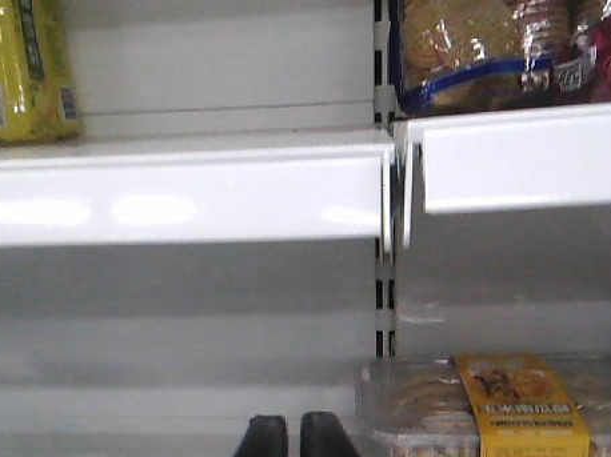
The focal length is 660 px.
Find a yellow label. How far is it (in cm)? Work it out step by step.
Location: (504, 441)
Edge pixels: (481, 446), (588, 432)
Size in the image = √((588 - 481)² + (446 - 432)²) = 108 px
True size ≈ 7.2 cm
Depth = focal length · true size / size in the image = 660 · 7.2 / 108 = 44.0 cm
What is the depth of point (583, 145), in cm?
21.9
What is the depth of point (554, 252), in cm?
57.5
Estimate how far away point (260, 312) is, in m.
0.624
